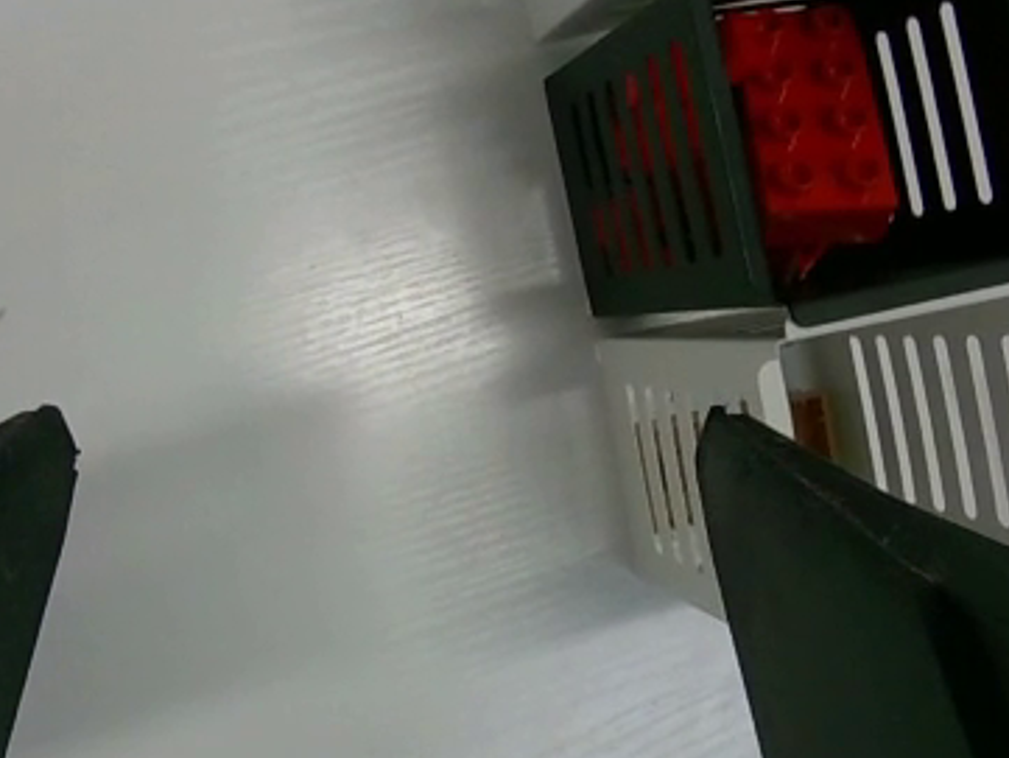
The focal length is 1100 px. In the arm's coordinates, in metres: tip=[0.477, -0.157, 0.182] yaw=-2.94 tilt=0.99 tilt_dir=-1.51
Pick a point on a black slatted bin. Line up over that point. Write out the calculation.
Black slatted bin: pixel (658, 152)
Going straight down, the gripper lands at: (278, 428)
Error right in the image ≈ 0.084 m
Error up in the image ≈ 0.067 m
Image right, in the arm's axes = (cos(yaw), sin(yaw)) = (cos(-2.94), sin(-2.94)) = (-0.980, -0.200)
Image up, in the arm's axes = (-sin(yaw), cos(yaw)) = (0.200, -0.980)
Move = error right × image right + error up × image up = 0.084 × (-0.980, -0.200) + 0.067 × (0.200, -0.980) = (-0.069, -0.082) m
New position = tip + move = (0.477, -0.157) + (-0.069, -0.082) = (0.408, -0.239) m
Length of the move = √((-0.069)² + (-0.082)²) = 0.107 m
Lined up before moving (within 0.02 m)? 0.107 ≥ 0.02, so no
